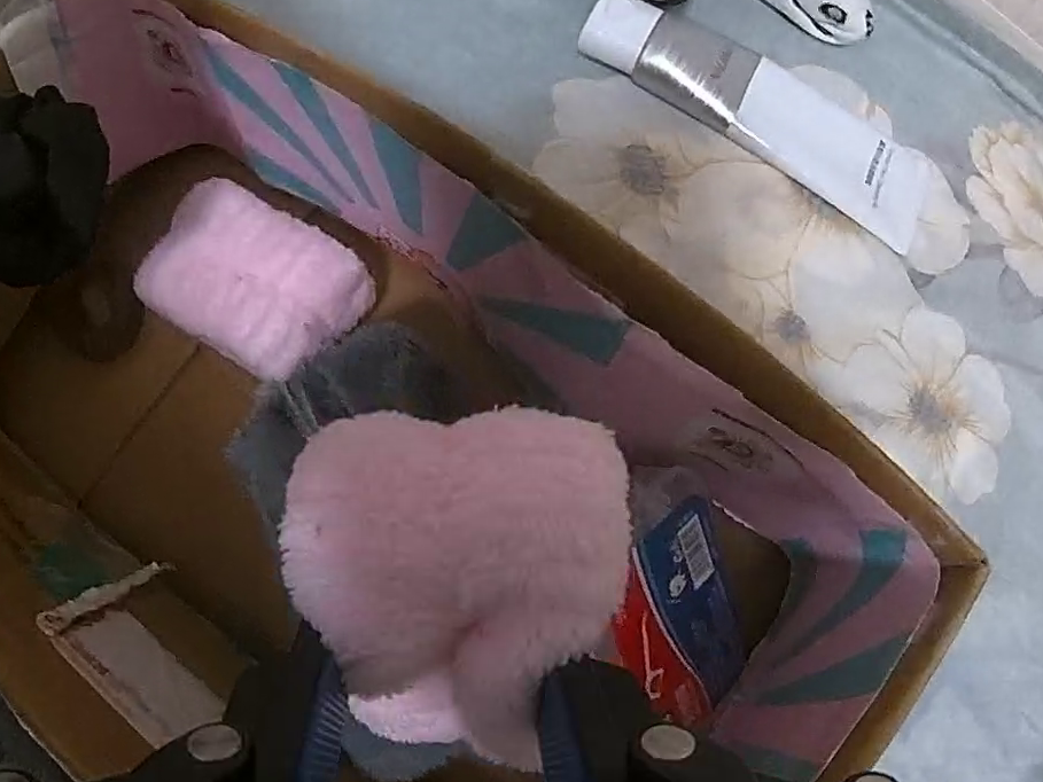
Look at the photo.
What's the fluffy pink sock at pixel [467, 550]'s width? 5.1 cm
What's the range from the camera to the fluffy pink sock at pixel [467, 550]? 9.9 cm
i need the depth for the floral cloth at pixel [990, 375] 21.6 cm
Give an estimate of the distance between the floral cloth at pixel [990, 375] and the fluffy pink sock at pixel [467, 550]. 25.1 cm
